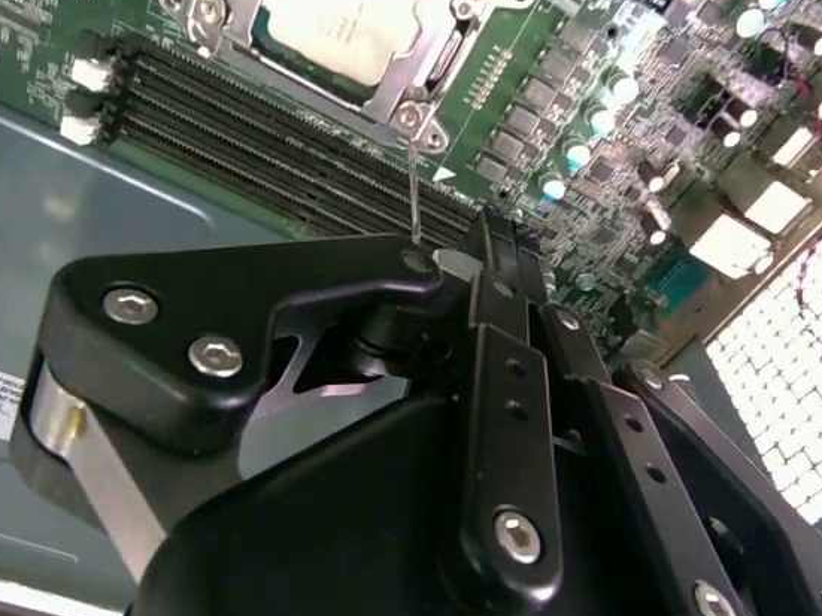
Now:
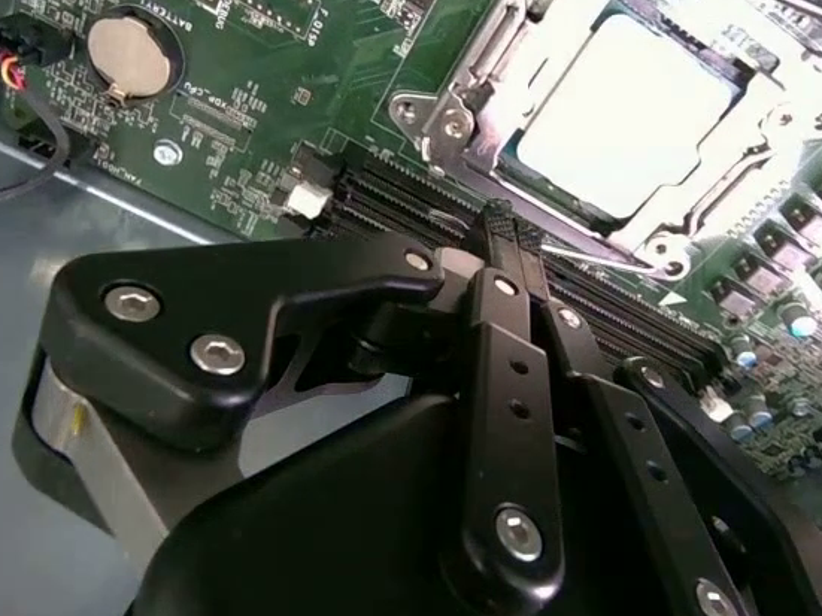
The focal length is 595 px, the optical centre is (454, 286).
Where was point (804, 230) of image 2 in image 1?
[527, 92]
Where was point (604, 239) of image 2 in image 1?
[360, 110]
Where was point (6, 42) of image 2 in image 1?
out of view
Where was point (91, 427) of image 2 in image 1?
on the gripper
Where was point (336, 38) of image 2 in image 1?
out of view
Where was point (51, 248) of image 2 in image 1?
out of view
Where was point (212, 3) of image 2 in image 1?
out of view
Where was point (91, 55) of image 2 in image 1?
out of view
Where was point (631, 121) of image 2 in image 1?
out of view
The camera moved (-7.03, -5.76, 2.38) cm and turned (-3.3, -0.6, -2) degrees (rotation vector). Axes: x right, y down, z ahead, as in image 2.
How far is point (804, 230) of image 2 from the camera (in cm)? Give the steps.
Same point in image 1: (527, 92)
Lens distortion: small
Without the rotation = (527, 92) rotated by (3.3, 0.6, 2) degrees = (542, 56)
Parallax in x = 542 − 804 = -262 px
Pixels from centre = 542 − 454 = 88 px
Depth = (focal length × move right − pixels from centre × move ahead) ÷ parallax = (595 × (-7.03) − 88 × 2.38) ÷ (-262) = (-4182.85 − 209.44) ÷ (-262) = -4392.29 ÷ (-262) = 16.8 cm
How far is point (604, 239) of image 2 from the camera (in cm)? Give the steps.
Same point in image 1: (360, 110)
Lens distortion: small
Without the rotation = (360, 110) rotated by (3.3, 0.6, 2) degrees = (372, 69)
Parallax in x = 372 − 604 = -232 px
Pixels from centre = 372 − 454 = -82 px
Depth = (focal length × move right − pixels from centre × move ahead) ÷ parallax = (595 × (-7.03) − (-82) × 2.38) ÷ (-232) = (-4182.85 − (-195.16)) ÷ (-232) = -3987.69 ÷ (-232) = 17.2 cm
